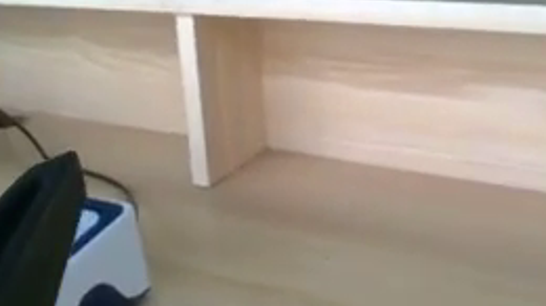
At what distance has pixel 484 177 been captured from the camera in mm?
572

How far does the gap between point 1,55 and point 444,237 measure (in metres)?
0.56

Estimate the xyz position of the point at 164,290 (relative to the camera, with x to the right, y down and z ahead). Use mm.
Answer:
(-75, 97, 485)

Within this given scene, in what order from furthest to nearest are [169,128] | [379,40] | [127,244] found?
[169,128]
[379,40]
[127,244]

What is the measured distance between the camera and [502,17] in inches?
16.83

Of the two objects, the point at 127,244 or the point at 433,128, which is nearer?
the point at 127,244

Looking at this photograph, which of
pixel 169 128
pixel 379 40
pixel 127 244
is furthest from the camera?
pixel 169 128

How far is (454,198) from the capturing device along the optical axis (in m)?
0.55

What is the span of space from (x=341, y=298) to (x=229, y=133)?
0.695 ft

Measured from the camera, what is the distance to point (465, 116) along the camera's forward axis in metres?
0.56

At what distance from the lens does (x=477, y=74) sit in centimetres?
53.9

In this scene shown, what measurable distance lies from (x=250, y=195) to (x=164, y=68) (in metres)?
0.18

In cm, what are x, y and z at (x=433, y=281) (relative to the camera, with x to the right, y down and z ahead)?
(11.2, 9.0, 47.1)

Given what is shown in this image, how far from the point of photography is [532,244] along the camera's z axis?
1.607 ft

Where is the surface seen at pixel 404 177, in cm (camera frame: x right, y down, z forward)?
(11.4, 2.2, 59.3)

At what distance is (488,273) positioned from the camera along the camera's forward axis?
0.47 m

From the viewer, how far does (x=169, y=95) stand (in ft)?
2.33

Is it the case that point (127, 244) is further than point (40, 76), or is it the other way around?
point (40, 76)

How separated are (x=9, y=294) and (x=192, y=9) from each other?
47.0 cm

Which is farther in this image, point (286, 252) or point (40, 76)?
point (40, 76)

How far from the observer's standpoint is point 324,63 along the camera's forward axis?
23.88 inches

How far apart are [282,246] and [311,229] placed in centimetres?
3.0

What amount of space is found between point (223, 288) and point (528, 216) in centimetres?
23.6
